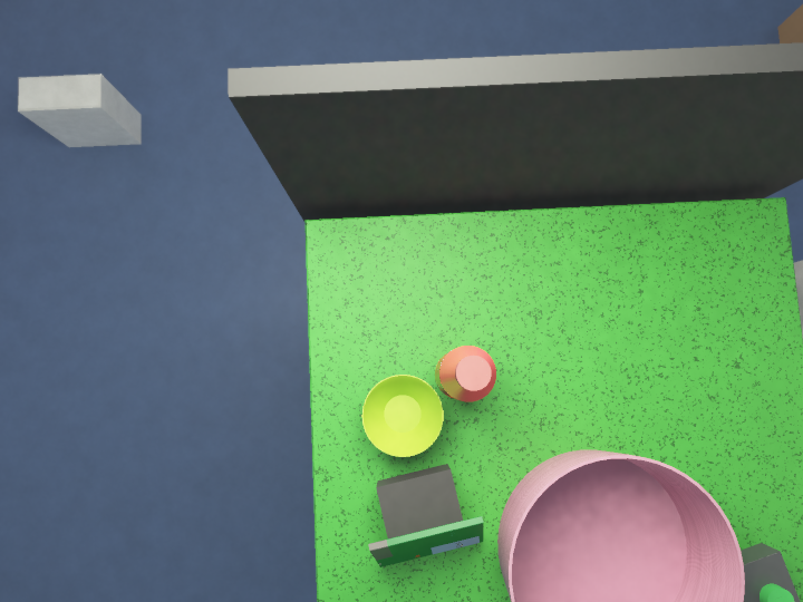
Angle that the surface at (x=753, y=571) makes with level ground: 0°
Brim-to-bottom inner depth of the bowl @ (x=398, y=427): 3.5cm
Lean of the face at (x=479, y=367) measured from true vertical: 90°
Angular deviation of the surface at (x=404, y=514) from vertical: 90°
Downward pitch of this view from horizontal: 83°
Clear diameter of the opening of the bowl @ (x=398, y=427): 7.9cm
